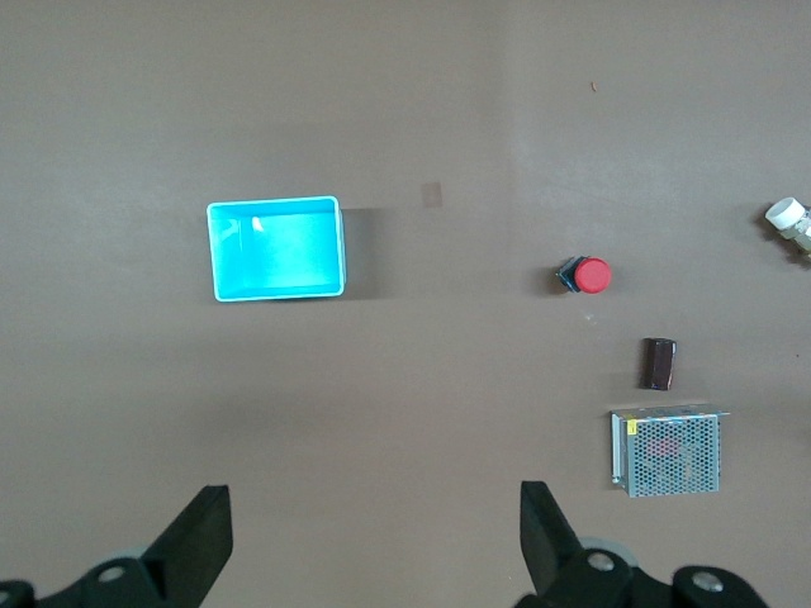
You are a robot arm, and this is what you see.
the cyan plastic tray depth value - 0.605 m
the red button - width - 0.040 m
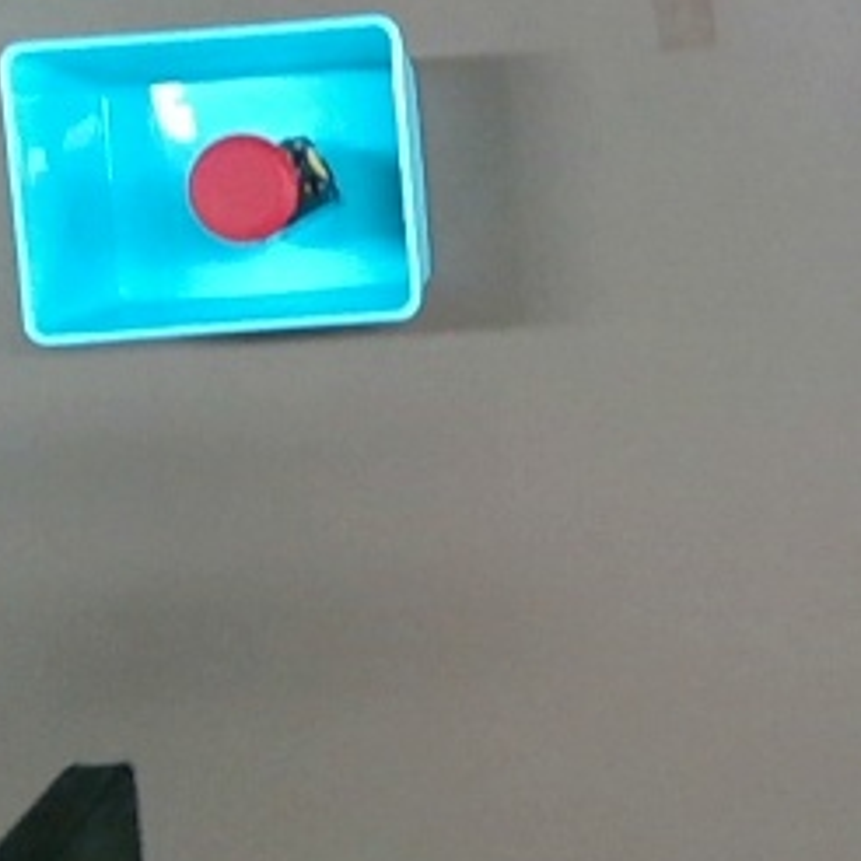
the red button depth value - 0.474 m
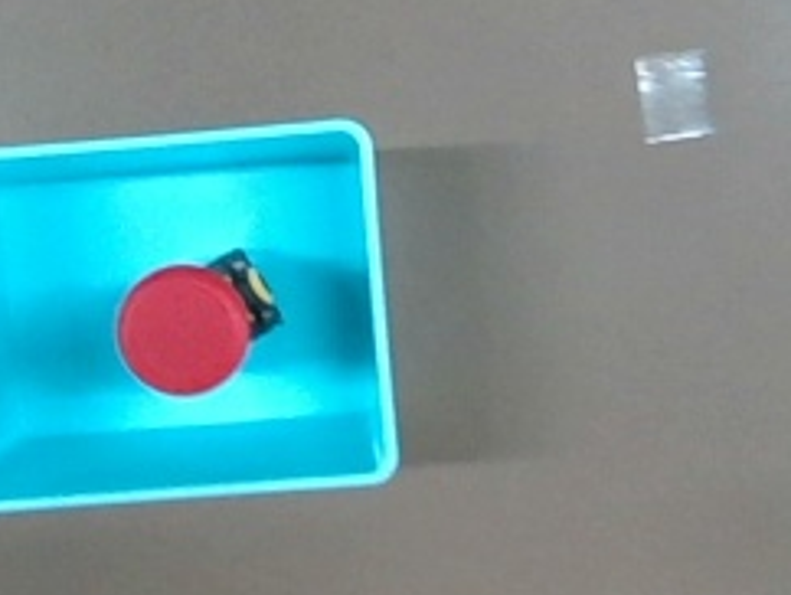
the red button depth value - 0.366 m
